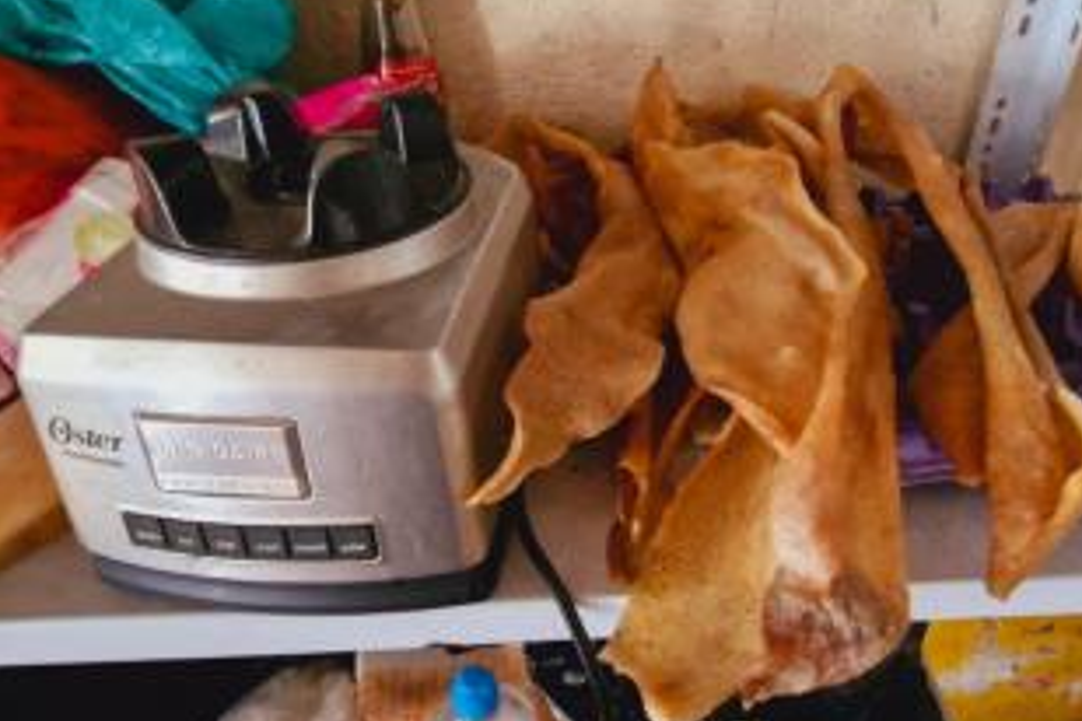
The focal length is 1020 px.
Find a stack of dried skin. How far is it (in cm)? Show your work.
Location: (782, 383)
Opposite edges: (733, 110), (838, 677)
Size in the image = √((838 − 733)² + (677 − 110)²) = 577 px
Real size ≈ 26.0 cm
Distance from the camera = focal length × real size / size in the image = 1020 × 26.0 / 577 = 46.0 cm
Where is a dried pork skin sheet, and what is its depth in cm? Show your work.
Location: (782, 453)
Opposite edges: (761, 152), (768, 691)
Size in the image = √((768 − 761)² + (691 − 152)²) = 539 px
Real size ≈ 23.7 cm
Distance from the camera = focal length × real size / size in the image = 1020 × 23.7 / 539 = 44.8 cm
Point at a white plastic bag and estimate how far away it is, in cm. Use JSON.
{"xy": [43, 257], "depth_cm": 51.9}
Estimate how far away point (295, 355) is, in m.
0.402
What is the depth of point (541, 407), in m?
0.429
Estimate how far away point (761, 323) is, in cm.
46.2
